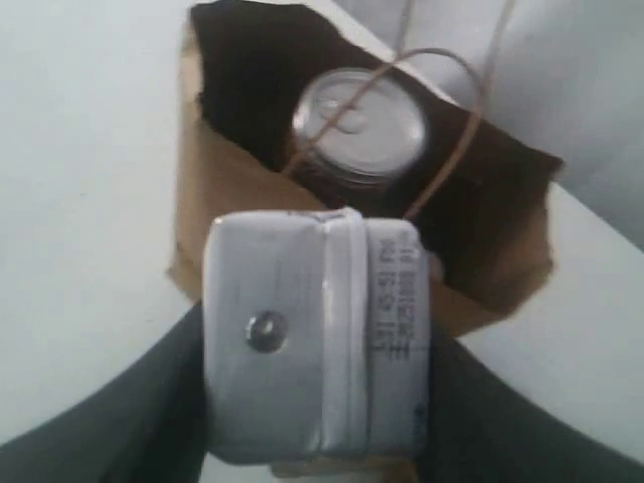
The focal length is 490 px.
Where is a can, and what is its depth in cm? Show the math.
Pixel: (376, 141)
Opposite edges: (305, 90), (395, 179)
Span in the image = sqrt((395 - 305)**2 + (179 - 90)**2) = 127 px
Real span ~ 7.6 cm
Depth = focal length * real span / span in the image = 490 * 7.6 / 127 = 29.3 cm
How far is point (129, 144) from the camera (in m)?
0.582
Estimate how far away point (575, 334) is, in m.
0.576
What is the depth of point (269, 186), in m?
0.273
